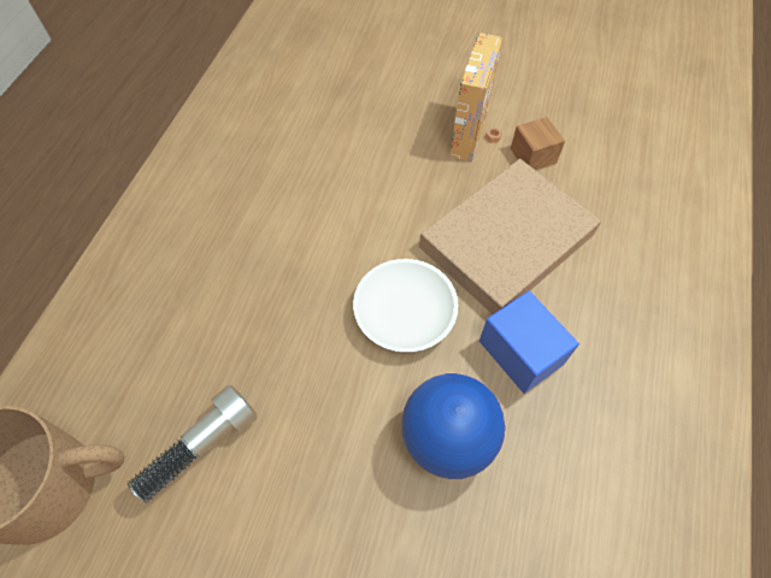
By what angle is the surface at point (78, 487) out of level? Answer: 88 degrees
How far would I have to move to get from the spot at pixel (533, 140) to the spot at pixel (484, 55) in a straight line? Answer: 3.2 inches
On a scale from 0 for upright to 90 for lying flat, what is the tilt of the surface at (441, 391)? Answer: 61 degrees
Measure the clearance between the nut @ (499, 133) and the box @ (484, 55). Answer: 0.2 inches
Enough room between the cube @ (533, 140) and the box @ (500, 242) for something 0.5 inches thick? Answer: No
